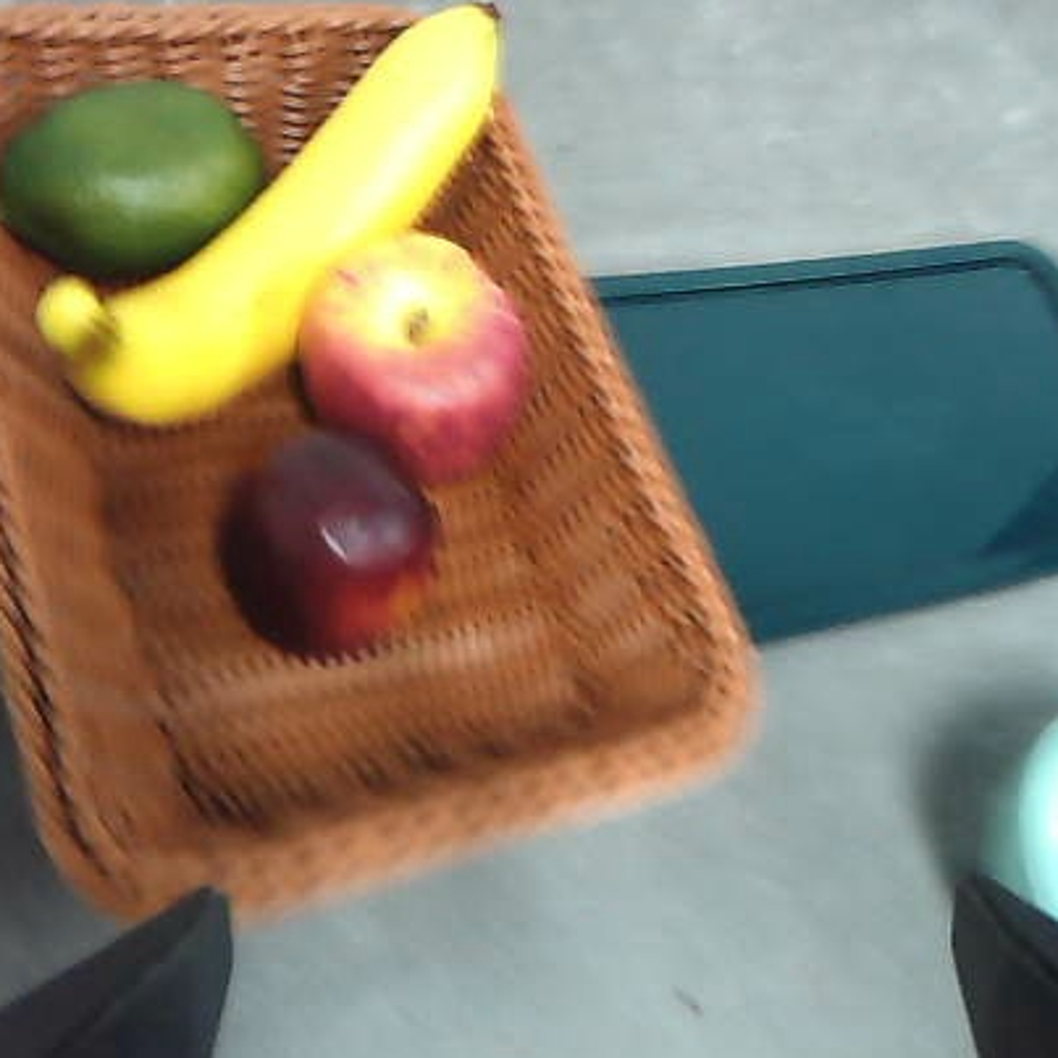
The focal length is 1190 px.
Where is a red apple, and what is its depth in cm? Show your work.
Position in the image: (410, 345)
Edges: (319, 291), (519, 412)
Span in the image = sqrt((519 - 319)**2 + (412 - 291)**2) = 234 px
True span ~ 6.9 cm
Depth = focal length * true span / span in the image = 1190 * 6.9 / 234 = 35.1 cm
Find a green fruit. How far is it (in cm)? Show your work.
Position in the image: (132, 174)
Edges: (35, 247), (222, 103)
Span in the image = sqrt((222 - 35)**2 + (247 - 103)**2) = 236 px
True span ~ 7.5 cm
Depth = focal length * true span / span in the image = 1190 * 7.5 / 236 = 37.8 cm
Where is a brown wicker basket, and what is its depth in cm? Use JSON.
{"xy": [573, 660], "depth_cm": 39.5}
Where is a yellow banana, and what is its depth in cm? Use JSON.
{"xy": [161, 353], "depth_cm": 33.6}
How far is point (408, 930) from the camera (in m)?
0.354
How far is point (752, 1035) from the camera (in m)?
0.372
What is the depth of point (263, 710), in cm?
35.8
